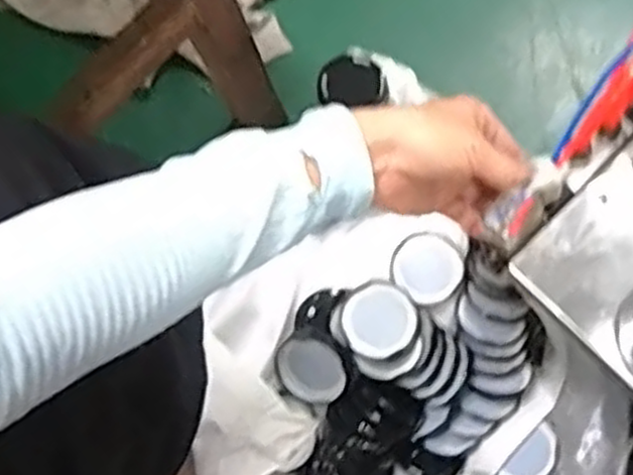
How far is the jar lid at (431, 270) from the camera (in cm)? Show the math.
Endpoints: (428, 232), (428, 308)
Real span ≈ 6.8 cm
Apparent span = 308 - 232 = 76 px
Focal length ≈ 790 px
Depth = focal length · real span / apparent span = 790 · 6.8 / 76 = 70.7 cm
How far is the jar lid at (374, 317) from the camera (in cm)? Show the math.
Endpoints: (339, 321), (418, 321)
Real span ≈ 6.8 cm
Apparent span = 418 - 339 = 79 px
Depth = focal length · real span / apparent span = 790 · 6.8 / 79 = 68.0 cm
